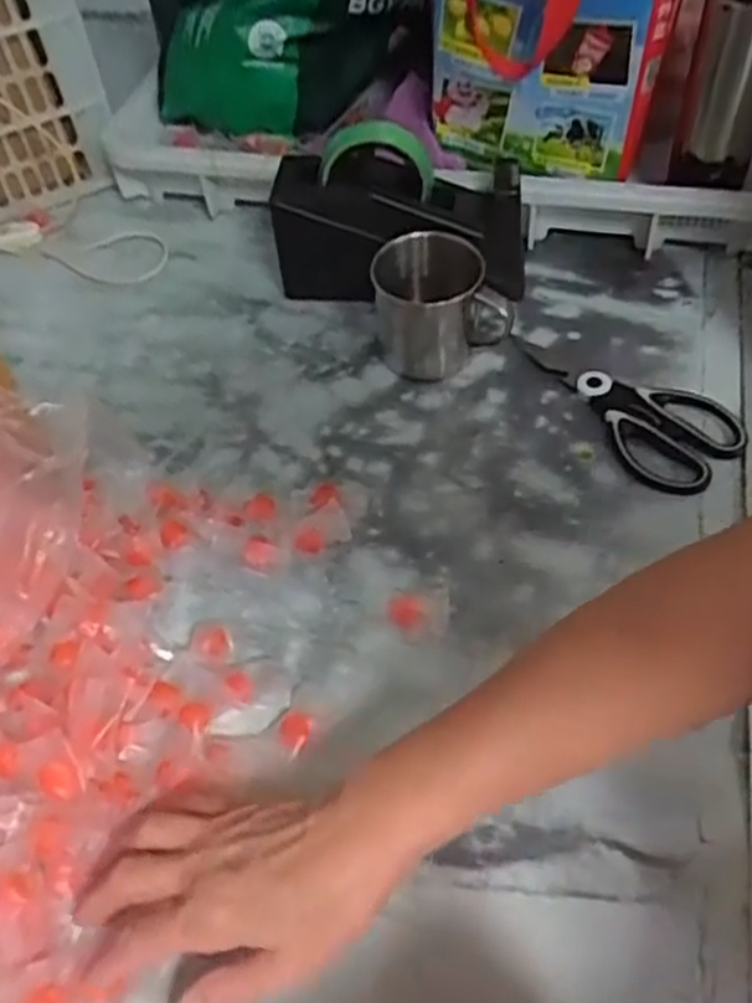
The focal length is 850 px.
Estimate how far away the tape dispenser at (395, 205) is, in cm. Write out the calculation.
Edges: (272, 221), (523, 221)
Actual size ≈ 20.3 cm
Apparent size = 523 - 272 = 251 px
Depth = focal length × actual size / apparent size = 850 × 20.3 / 251 = 68.7 cm
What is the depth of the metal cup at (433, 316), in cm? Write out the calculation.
Edges: (440, 232), (440, 381)
Actual size ≈ 11.4 cm
Apparent size = 381 - 232 = 149 px
Depth = focal length × actual size / apparent size = 850 × 11.4 / 149 = 65.0 cm
